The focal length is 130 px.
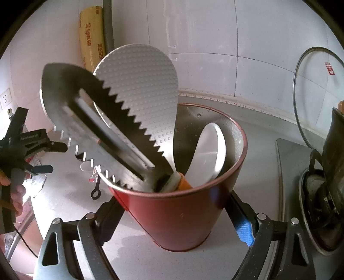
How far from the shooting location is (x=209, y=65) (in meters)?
0.32

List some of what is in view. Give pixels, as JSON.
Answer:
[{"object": "white spoon", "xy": [206, 155]}, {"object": "red cup", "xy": [178, 213]}, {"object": "white rice paddle", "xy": [142, 90]}, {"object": "glass pot lid", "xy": [316, 96]}, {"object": "serrated metal spatula", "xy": [94, 120]}, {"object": "stove", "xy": [312, 193]}]

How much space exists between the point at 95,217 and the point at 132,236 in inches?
3.73

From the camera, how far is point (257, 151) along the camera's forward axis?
0.23 metres

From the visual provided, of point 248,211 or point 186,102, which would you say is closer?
point 248,211

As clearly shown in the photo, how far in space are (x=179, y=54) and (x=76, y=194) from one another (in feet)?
1.53

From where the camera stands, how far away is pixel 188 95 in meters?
0.41

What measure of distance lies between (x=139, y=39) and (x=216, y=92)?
0.37 metres

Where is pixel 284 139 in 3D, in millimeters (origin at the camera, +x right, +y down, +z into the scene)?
(290, -30, 248)

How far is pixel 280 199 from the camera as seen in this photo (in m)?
0.15

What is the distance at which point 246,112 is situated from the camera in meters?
0.33

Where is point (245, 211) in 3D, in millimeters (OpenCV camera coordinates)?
(47, 39, 69)

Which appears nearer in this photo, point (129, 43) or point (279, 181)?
point (279, 181)

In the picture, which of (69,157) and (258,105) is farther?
(258,105)

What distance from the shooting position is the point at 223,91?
0.35 metres

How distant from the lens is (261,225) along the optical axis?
0.05 metres

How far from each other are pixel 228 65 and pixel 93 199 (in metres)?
0.44

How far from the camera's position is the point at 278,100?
10.23 inches
